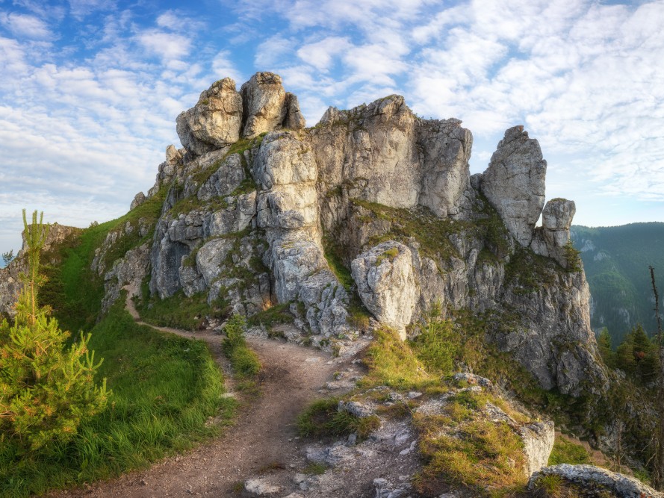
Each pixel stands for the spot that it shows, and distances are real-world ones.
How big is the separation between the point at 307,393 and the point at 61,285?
39.0 meters

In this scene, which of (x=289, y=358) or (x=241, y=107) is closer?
(x=289, y=358)

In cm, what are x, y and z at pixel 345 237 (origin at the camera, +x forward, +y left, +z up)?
(3930, -156, 129)

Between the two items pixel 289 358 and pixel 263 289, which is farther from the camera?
pixel 263 289

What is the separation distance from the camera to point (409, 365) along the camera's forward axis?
738 inches

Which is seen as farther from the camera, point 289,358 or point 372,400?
point 289,358

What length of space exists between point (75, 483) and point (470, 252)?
42.0 m

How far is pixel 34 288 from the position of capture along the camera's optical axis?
35.9ft

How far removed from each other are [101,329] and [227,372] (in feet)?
75.0

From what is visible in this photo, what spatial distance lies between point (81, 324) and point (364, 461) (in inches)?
1590

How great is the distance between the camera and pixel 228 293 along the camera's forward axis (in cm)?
2955

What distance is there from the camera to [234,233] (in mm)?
34060

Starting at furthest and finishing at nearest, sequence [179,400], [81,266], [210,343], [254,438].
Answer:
[81,266], [210,343], [179,400], [254,438]

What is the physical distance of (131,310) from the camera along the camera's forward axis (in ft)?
115

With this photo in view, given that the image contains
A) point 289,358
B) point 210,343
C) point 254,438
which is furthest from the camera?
point 210,343

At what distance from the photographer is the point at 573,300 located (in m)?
42.3

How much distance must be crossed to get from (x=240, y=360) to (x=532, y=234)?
42991 mm

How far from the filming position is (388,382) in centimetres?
1471

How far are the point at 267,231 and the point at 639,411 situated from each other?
4533 cm

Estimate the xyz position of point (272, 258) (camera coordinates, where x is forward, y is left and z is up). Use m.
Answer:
(31.23, 5.36, -0.86)

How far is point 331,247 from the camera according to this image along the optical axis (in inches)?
1499

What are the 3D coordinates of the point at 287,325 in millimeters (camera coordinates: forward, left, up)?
(24106, 3097, -5338)

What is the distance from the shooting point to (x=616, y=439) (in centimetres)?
3573
